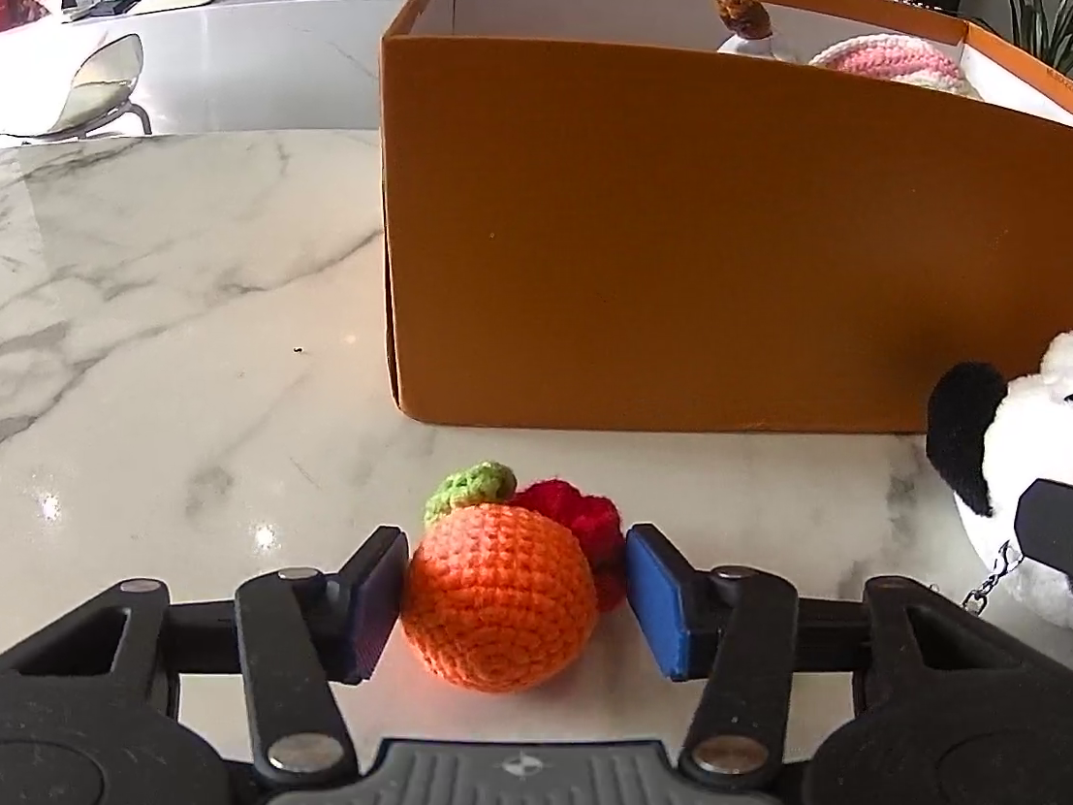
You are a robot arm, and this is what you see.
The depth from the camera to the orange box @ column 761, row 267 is 18.6cm.
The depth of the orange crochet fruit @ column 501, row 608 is 12.6cm.
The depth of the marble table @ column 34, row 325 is 25.3cm.
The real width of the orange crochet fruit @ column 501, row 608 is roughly 3.8cm.
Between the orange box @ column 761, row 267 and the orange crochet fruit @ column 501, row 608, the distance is 11.6cm.
